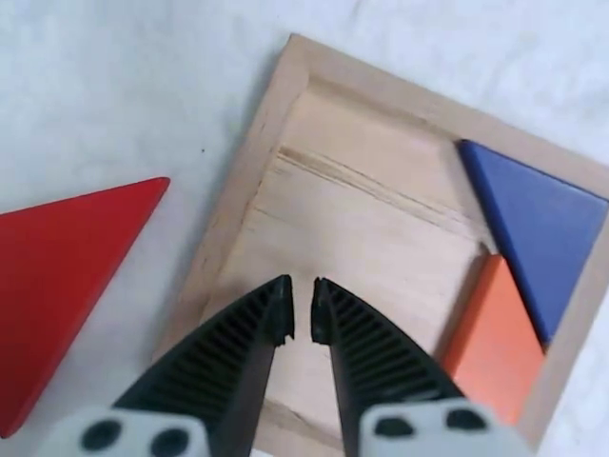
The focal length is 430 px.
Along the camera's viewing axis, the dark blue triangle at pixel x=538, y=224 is 0.13 metres out.
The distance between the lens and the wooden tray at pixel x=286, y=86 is 0.13 metres.
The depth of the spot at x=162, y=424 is 0.07 metres.
